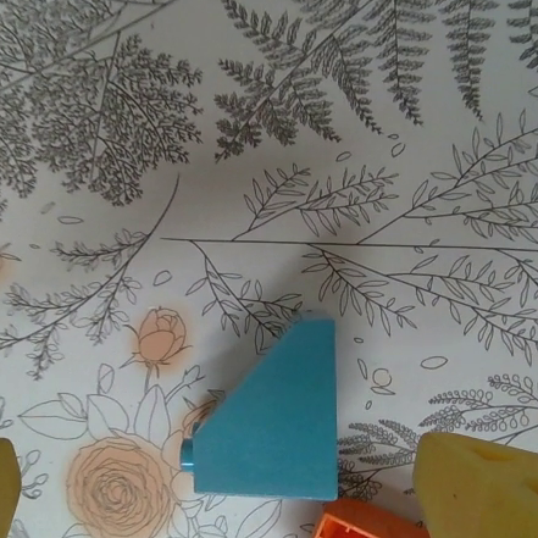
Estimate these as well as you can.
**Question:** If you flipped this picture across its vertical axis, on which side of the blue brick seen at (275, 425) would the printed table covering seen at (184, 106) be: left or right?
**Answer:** Right

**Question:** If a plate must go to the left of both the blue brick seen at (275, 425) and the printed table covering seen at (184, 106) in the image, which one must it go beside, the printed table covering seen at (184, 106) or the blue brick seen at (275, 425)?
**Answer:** The printed table covering

